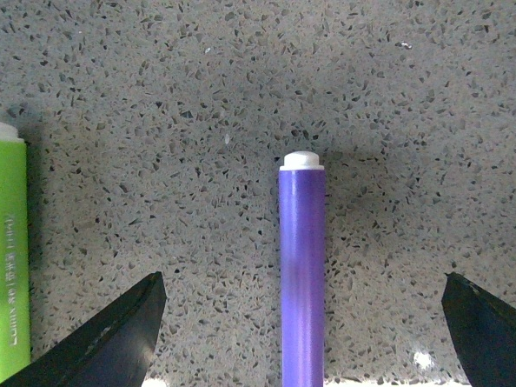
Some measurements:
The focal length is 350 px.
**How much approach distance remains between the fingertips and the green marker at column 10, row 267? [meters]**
About 0.016 m along the axis.

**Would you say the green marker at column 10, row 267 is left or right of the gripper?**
That's left.

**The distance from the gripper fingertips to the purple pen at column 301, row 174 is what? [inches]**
Something like 1.4 in.

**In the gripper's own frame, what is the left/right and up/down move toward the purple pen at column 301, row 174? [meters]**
Move the gripper 0.001 m to the right and 0.024 m up.

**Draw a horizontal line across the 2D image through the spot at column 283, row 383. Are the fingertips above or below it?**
In the 2D image, the fingertips are above the spot at column 283, row 383.

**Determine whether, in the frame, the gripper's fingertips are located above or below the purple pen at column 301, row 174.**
The gripper's fingertips appear below the purple pen at column 301, row 174 in the frame.

